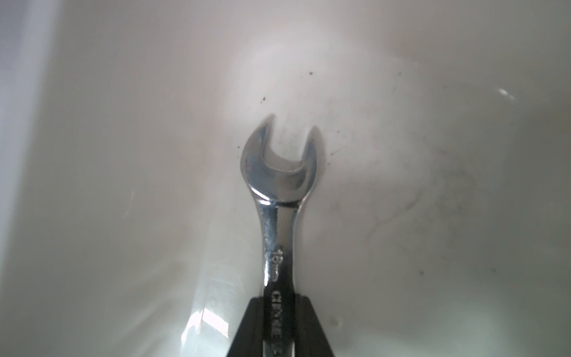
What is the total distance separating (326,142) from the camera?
0.310ft

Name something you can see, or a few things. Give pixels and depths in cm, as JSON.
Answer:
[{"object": "wrench", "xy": [280, 197], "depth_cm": 9.3}]

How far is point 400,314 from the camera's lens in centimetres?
9.4

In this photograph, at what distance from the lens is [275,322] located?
84mm

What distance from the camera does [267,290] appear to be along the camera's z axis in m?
0.09

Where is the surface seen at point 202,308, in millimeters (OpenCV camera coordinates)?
(-37, 53, 95)

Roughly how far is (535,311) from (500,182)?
0.171 feet

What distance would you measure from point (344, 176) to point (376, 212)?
0.77 inches

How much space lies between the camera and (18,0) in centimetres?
8.9

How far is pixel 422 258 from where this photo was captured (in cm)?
9.5

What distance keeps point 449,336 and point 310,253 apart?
6.7 centimetres

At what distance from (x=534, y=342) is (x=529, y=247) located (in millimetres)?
37

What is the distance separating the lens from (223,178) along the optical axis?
0.09 metres

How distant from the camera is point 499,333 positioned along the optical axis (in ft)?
0.32

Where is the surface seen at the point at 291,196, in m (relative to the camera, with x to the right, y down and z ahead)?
(0.002, 0.007, 0.093)
